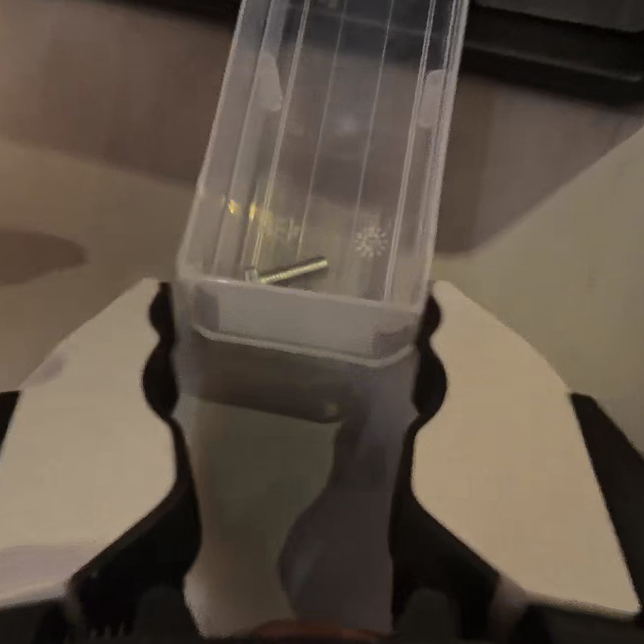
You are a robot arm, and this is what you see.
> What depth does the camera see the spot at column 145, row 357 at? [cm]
9.5cm.
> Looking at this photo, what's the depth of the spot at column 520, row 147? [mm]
179mm.
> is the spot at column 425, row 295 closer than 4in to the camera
No.
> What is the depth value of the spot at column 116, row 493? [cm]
7.0cm.
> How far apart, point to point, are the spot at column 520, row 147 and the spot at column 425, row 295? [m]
0.090m.
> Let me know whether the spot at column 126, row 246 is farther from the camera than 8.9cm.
Yes.
